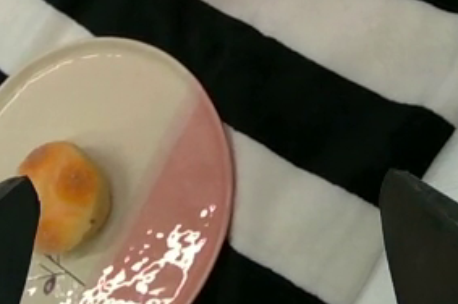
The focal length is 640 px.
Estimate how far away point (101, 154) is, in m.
0.409
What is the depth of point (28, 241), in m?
0.141
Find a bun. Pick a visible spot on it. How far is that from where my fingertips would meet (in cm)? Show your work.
Where the fingertips would meet: pixel (207, 190), depth ~ 14.9 cm
Bun: pixel (73, 191), depth ~ 37.0 cm
Ahead = object depth - fingertip depth = 37.0 - 14.9 = 22.1 cm
Right of the fingertips ~ -8.5 cm
Down from the fingertips ~ 2.9 cm
Straight-line distance = sqrt(ahead**2 + right**2 + down**2) = sqrt(22.1**2 + (-8.5)**2 + 2.9**2) = 23.9 cm
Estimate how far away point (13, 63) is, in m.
0.457
